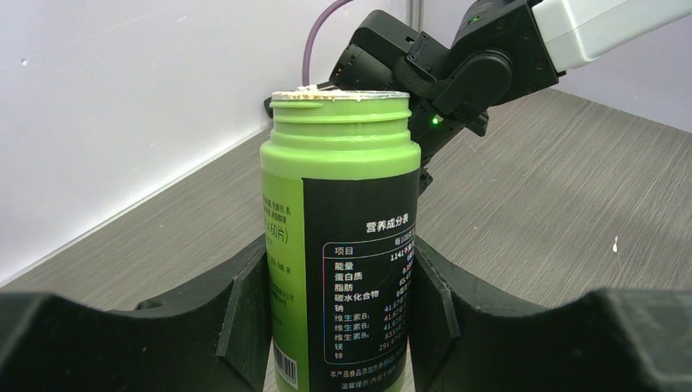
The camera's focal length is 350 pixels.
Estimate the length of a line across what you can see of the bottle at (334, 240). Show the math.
True size ≈ 4.6 cm
Edge pixels: (266, 240), (413, 240)
Size in pixels = 413 - 266 = 147 px
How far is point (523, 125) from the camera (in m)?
0.602
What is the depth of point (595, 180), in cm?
50.3
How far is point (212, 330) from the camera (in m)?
0.072
